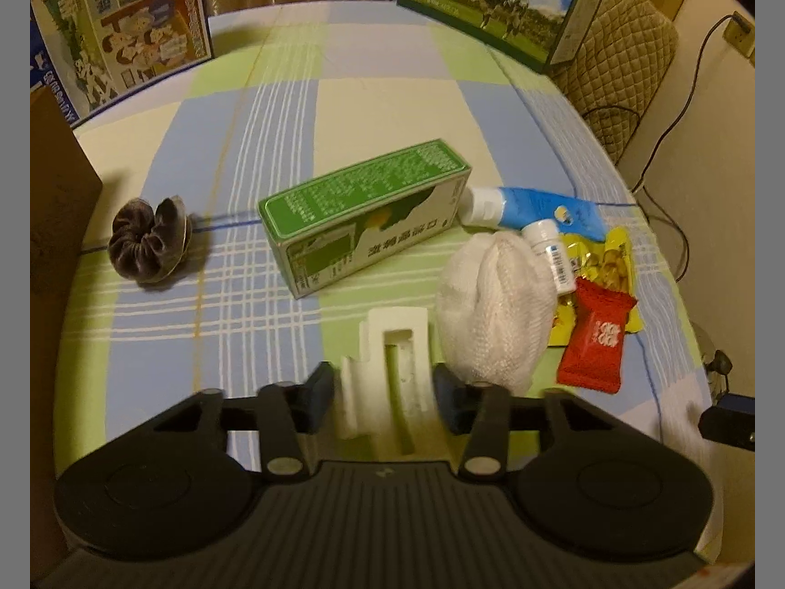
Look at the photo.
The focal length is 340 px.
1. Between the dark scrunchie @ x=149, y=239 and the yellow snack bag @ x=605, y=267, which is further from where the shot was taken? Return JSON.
{"result": "yellow snack bag"}
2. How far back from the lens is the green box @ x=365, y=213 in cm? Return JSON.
{"result_cm": 15.2}
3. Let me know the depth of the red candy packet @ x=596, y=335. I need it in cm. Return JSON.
{"result_cm": 16.5}
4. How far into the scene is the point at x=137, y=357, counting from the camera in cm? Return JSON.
{"result_cm": 15.4}
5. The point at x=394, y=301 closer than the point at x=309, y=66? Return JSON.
{"result": true}
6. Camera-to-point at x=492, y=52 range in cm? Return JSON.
{"result_cm": 34.3}
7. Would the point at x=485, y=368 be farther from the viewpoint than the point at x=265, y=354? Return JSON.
{"result": false}
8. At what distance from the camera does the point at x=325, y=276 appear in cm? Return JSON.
{"result_cm": 17.7}
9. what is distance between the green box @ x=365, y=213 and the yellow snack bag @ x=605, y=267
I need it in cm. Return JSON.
{"result_cm": 16.1}
